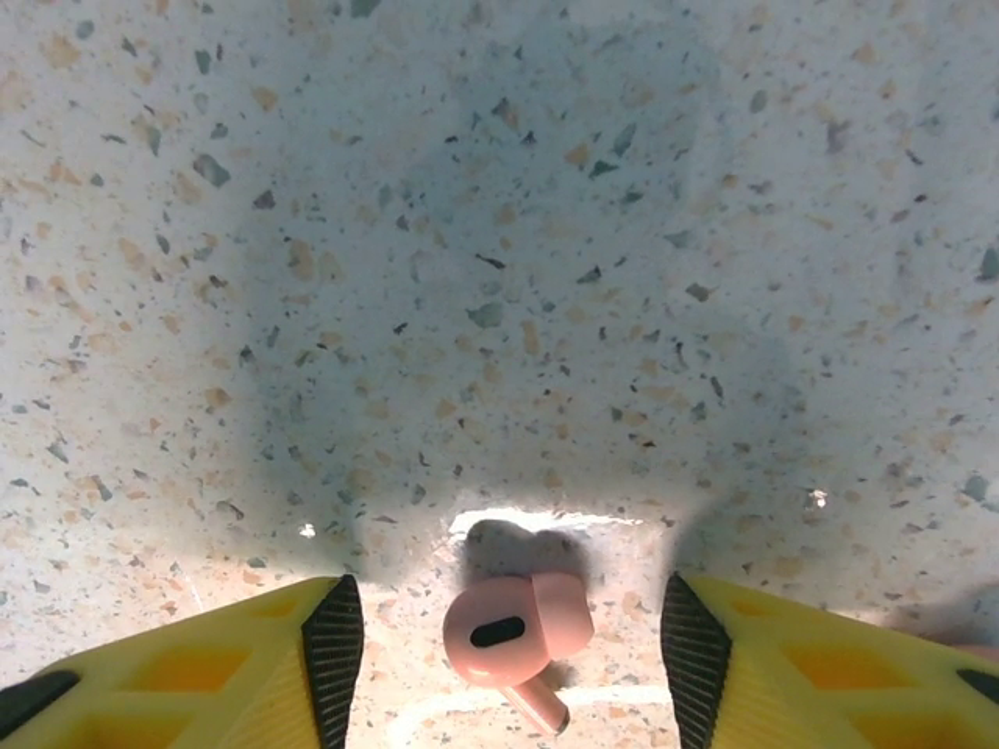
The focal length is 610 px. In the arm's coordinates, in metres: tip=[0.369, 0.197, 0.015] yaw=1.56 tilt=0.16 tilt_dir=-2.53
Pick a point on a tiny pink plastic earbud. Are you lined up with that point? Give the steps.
Tiny pink plastic earbud: pixel (503, 629)
Where the gripper would land: (510, 607)
Gap right in the picture: about 0.000 m
Gap up in the picture: about 0.002 m
Picture right, in the arm's axes = (cos(yaw), sin(yaw)) = (cos(1.56), sin(1.56)) = (0.011, 1.000)
Picture up, in the arm's axes = (-sin(yaw), cos(yaw)) = (-1.000, 0.011)
Move = gap right * picture right + gap up * picture up = 0.000 * (0.011, 1.000) + 0.002 * (-1.000, 0.011) = (-0.002, 0.000) m
Target = tip + move = (0.369, 0.197) + (-0.002, 0.000) = (0.367, 0.197) m
Length of the move = sqrt((-0.002)^2 + 0.000^2) = 0.002 m
Lined up (within 0.02 m)? 0.002 < 0.02, so yes
